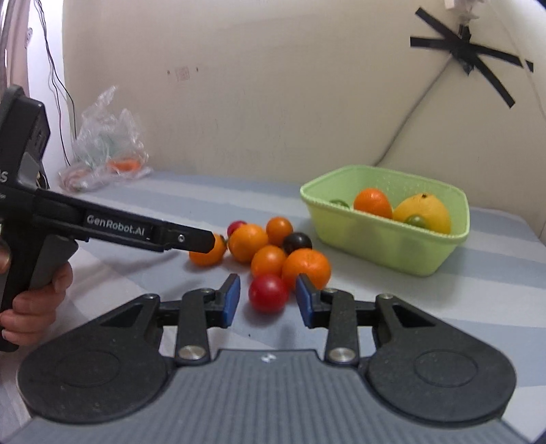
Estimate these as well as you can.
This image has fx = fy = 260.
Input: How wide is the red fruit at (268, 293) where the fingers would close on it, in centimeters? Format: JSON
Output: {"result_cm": 3.0}
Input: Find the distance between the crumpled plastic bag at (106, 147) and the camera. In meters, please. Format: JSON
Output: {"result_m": 0.503}
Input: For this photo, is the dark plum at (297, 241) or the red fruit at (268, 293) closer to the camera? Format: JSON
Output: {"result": "red fruit"}
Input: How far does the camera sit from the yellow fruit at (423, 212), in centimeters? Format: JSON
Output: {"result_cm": 19.4}
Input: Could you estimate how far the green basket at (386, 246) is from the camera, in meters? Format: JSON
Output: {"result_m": 0.198}
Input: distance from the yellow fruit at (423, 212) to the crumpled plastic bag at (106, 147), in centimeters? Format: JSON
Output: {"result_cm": 63.0}
